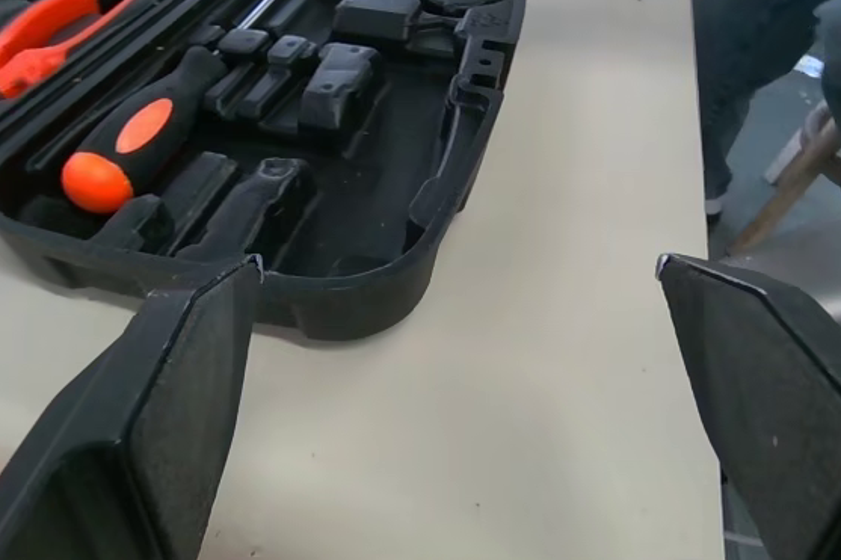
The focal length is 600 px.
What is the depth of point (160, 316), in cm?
7.3
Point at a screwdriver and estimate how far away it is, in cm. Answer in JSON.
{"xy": [133, 144], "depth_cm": 19.1}
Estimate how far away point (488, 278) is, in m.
0.179
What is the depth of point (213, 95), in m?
0.222
